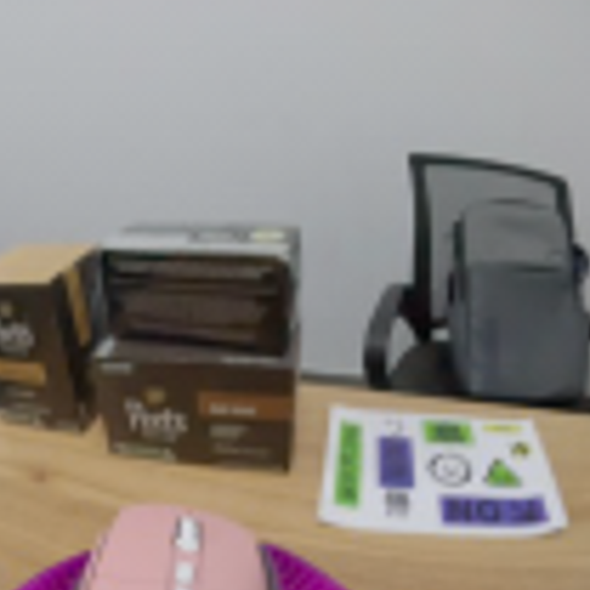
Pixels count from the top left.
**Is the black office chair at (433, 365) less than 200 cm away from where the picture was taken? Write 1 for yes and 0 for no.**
1

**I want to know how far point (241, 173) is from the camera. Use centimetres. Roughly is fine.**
about 154 cm

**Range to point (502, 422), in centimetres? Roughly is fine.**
about 43 cm

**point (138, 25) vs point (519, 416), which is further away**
point (138, 25)

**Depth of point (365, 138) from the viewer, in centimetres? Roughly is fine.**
about 145 cm

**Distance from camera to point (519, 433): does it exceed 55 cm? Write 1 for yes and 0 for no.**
0

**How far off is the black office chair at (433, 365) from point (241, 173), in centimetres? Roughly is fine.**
about 85 cm

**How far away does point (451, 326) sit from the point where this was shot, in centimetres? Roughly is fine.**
about 100 cm

